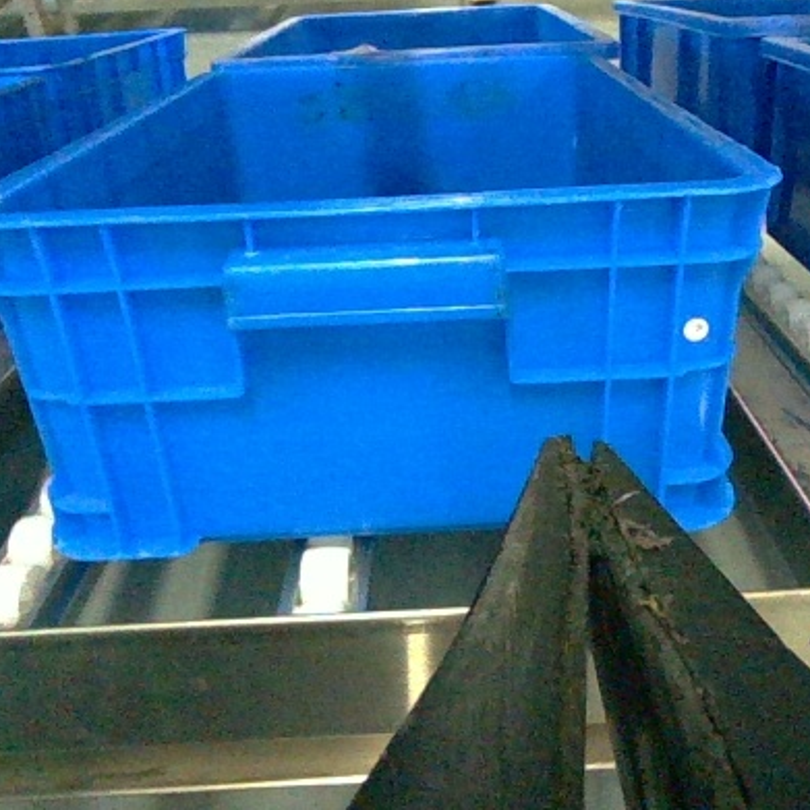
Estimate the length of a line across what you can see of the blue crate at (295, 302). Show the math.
Real size ≈ 29.2 cm
Edge pixels: (2, 318), (742, 279)
Apparent size = √((742 - 2)² + (318 - 279)²) = 741 px
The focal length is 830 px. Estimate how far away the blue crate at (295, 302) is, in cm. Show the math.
Depth = focal length × real size / apparent size = 830 × 29.2 / 741 = 32.7 cm
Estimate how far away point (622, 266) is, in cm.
31.4
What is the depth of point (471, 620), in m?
0.07
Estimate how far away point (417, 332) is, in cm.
32.6
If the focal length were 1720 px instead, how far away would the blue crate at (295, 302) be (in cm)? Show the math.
Depth = focal length × real size / apparent size = 1720 × 29.2 / 741 = 67.8 cm
